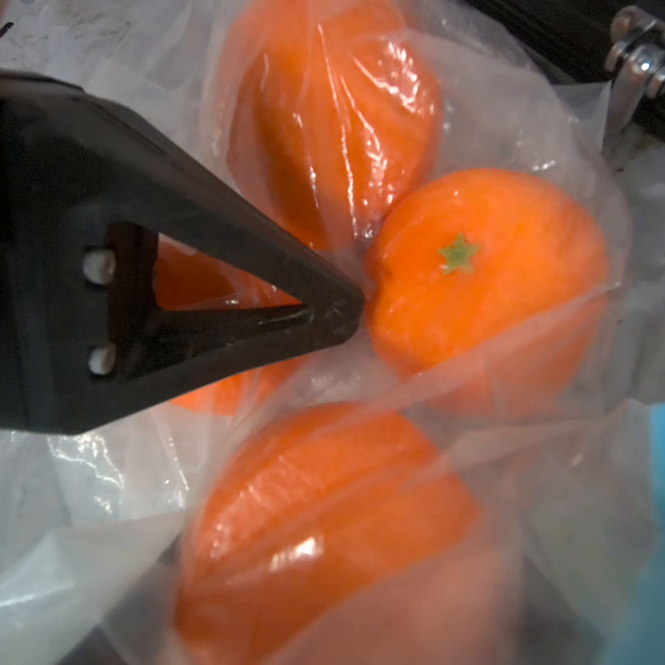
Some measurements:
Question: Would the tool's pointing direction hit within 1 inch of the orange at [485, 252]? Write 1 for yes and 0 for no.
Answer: 0

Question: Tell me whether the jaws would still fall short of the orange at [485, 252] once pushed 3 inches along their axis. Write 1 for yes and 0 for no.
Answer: 0

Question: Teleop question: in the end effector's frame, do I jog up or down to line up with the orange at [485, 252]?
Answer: up

